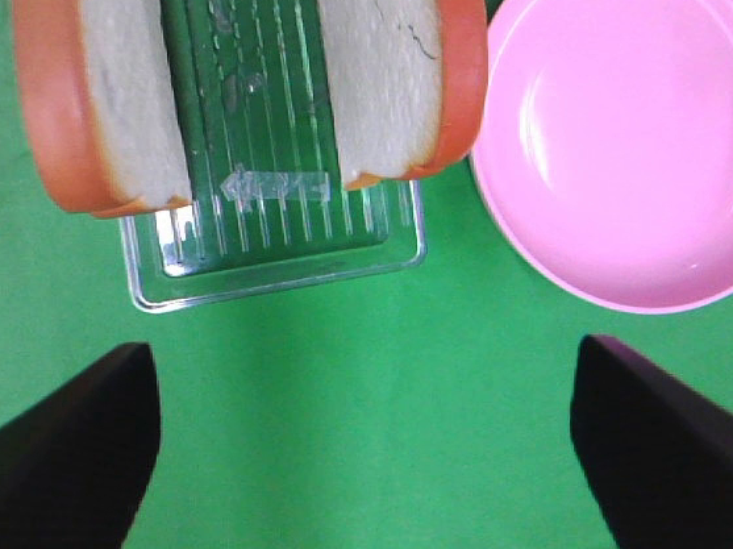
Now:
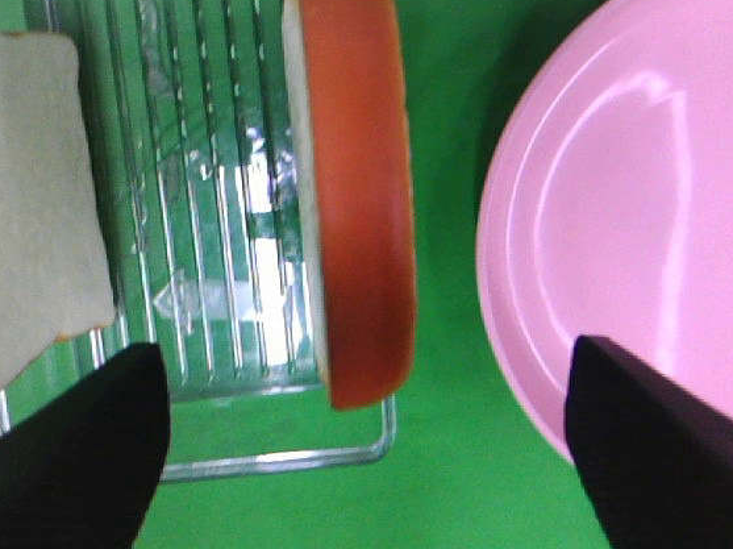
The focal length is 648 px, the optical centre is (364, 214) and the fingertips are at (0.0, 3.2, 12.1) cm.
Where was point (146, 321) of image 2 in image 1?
[213, 205]
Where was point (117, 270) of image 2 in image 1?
[190, 164]
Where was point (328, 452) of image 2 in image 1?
[371, 268]
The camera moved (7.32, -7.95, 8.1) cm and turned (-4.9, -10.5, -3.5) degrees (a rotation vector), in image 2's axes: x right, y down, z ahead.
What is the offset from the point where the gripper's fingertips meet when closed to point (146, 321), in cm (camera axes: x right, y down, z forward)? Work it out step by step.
Match in image 1: (213, 205)
Lens distortion: small
Corrected for the turn = (213, 205) rotated by (4.9, 10.5, 3.5) degrees = (336, 145)
Disparity in x = 336 - 146 = 190 px
Pixels from centre = 336 - 364 = -28 px
Depth = (focal length * move right - pixels from centre * move ahead) / disparity = (648 * 7.32 - (-28) * 8.1) / 190 = (4743.36 - (-226.8)) / 190 = 4970.16 / 190 = 26.2 cm
Right of the camera = (x - centre x) * depth / focal length = (146 - 364) * 26.2 / 648 = -8.8 cm
Down from the camera = (y - centre y) * depth / focal length = (321 - 214) * 26.2 / 648 = 4.3 cm
From the fingertips = (right, down, depth) - fingertips = (-8.8, 4.3, 26.2) - (0.0, 3.2, 12.1) = (-8.8, 1.1, 14.1) cm
Is that point where the fingertips would close? no
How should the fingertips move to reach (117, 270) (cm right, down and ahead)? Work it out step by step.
Match in image 1: (190, 164)
Lens distortion: small
Corrected for the turn = (190, 164) rotated by (4.9, 10.5, 3.5) degrees = (316, 103)
Disparity in x = 316 - 117 = 199 px
Pixels from centre = 316 - 364 = -48 px
Depth = (focal length * move right - pixels from centre * move ahead) / disparity = (648 * 7.32 - (-48) * 8.1) / 199 = (4743.36 - (-388.8)) / 199 = 5132.16 / 199 = 25.8 cm
Right of the camera = (x - centre x) * depth / focal length = (117 - 364) * 25.8 / 648 = -9.8 cm
Down from the camera = (y - centre y) * depth / focal length = (270 - 214) * 25.8 / 648 = 2.2 cm
From the fingertips = (right, down, depth) - fingertips = (-9.8, 2.2, 25.8) - (0.0, 3.2, 12.1) = (-9.8, -1.0, 13.7) cm
Is that point where the fingertips would close? no
